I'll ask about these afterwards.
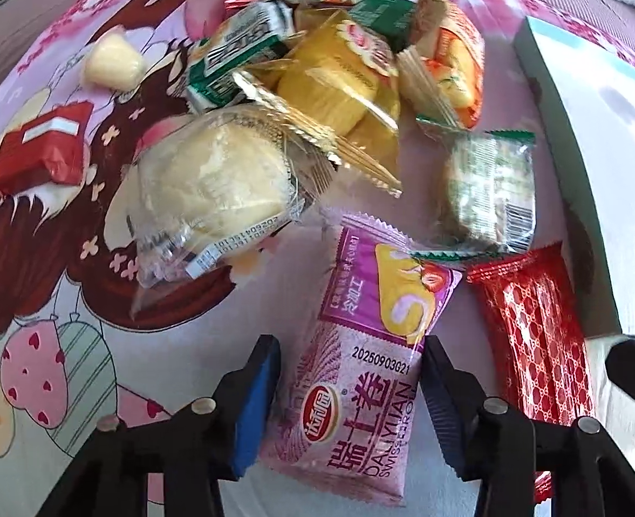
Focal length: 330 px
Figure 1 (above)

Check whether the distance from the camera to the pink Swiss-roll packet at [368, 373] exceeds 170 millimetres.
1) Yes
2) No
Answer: 2
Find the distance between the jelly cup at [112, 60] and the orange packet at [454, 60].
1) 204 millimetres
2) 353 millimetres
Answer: 1
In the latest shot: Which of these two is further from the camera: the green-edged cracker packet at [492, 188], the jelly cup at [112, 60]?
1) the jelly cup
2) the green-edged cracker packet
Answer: 1
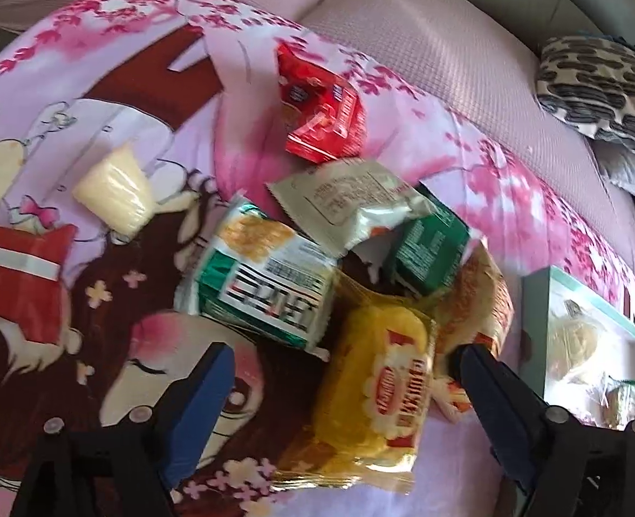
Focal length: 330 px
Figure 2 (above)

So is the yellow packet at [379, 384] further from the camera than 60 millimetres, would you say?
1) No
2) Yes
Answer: 2
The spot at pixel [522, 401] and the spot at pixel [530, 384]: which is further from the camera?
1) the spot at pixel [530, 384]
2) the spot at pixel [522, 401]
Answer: 1
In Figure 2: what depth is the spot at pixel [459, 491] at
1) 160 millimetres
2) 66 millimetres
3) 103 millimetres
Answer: 1
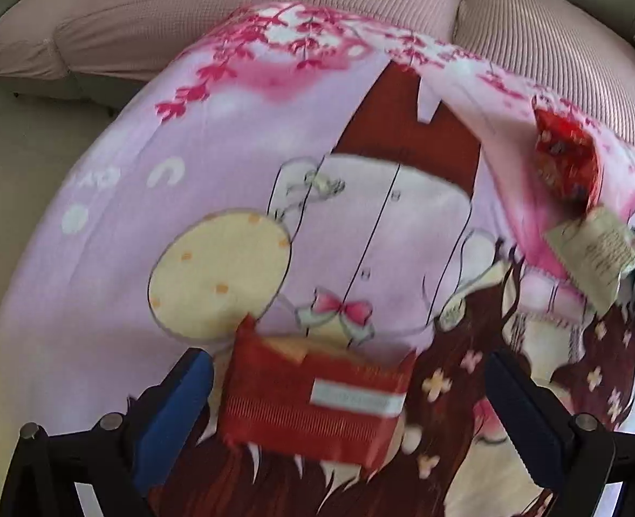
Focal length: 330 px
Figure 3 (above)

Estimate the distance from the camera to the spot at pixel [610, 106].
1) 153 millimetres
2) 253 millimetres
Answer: 2
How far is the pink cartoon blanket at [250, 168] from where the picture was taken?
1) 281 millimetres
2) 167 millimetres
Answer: 2
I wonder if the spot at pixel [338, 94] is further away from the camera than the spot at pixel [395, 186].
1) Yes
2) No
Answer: 1
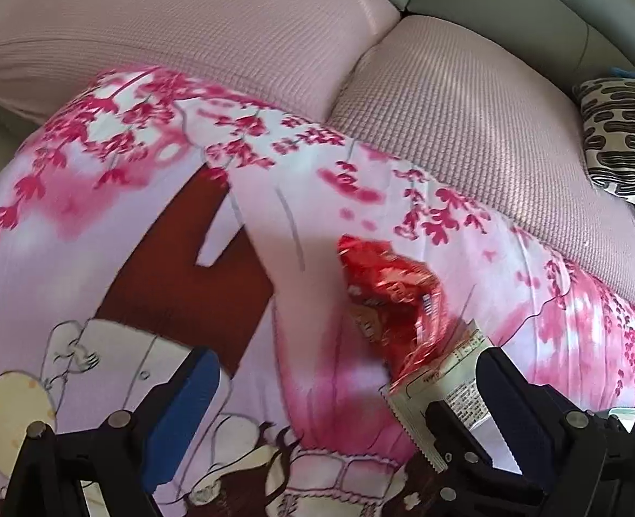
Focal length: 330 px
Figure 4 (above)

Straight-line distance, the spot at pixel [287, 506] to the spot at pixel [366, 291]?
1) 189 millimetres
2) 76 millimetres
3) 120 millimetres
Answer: 3
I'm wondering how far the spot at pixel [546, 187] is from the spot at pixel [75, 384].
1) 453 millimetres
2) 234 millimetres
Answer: 1
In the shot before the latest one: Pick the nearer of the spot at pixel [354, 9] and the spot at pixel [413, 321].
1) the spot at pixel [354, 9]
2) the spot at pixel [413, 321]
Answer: 2
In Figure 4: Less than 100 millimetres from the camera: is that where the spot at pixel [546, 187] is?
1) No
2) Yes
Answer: 1
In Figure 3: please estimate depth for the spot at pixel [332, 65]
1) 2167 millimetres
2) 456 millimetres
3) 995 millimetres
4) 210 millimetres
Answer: 4
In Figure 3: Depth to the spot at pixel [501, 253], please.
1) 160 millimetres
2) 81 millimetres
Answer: 1
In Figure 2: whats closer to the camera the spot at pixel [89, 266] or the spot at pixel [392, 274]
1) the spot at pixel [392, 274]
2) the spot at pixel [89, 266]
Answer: 2
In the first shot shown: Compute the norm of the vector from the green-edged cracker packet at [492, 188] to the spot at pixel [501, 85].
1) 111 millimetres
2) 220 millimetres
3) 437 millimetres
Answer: 1
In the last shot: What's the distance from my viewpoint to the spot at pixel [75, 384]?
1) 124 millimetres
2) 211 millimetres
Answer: 1
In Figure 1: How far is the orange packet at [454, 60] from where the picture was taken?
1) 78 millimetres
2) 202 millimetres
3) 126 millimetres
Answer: 3
